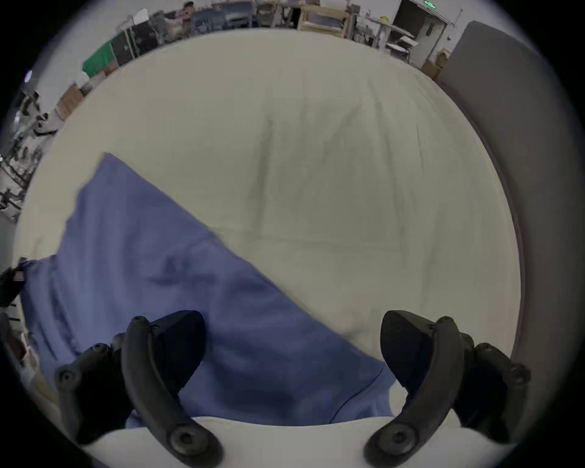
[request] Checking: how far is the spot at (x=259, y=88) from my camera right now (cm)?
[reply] 16.7 cm
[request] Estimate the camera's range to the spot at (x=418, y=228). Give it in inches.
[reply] 5.8 in
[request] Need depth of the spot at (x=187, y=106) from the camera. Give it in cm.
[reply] 15.6 cm
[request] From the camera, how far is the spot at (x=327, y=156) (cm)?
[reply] 15.3 cm
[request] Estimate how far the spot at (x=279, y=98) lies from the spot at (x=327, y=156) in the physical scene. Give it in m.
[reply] 0.098 m
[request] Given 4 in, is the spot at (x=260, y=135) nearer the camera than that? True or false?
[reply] false
